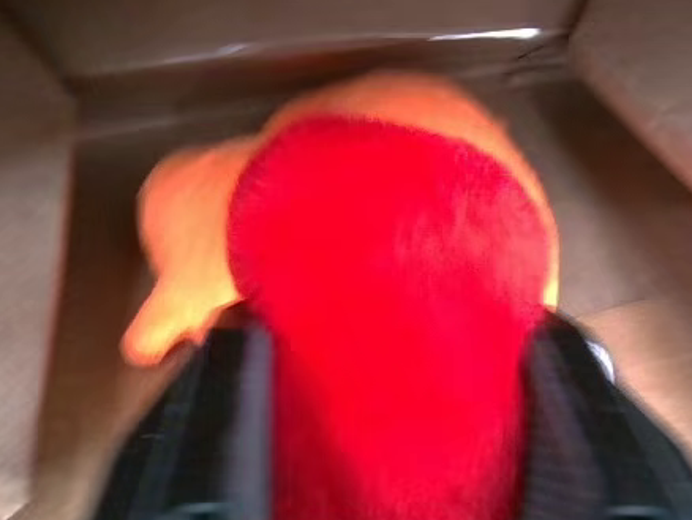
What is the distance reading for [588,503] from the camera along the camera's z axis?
0.208 feet

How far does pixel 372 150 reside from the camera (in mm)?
88

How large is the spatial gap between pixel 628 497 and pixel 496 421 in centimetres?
1.6

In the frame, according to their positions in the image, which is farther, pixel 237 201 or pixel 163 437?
pixel 237 201

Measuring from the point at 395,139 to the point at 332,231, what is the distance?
0.018 meters

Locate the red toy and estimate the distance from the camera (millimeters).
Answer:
(389, 386), 75 millimeters

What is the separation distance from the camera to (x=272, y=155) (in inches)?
3.66

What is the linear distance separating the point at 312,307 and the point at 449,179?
26 mm

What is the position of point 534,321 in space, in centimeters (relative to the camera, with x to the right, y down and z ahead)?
(2.5, 0.8, 8.2)

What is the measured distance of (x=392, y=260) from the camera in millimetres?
79

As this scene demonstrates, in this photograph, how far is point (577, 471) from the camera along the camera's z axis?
0.065 metres

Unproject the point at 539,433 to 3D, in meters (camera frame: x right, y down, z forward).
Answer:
(0.023, 0.021, 0.074)

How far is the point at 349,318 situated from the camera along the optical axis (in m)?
0.079

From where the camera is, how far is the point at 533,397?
0.076m

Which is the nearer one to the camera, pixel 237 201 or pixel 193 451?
pixel 193 451

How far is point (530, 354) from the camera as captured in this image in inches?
3.11

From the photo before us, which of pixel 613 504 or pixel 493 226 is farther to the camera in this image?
pixel 493 226

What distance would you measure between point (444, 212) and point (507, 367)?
21mm
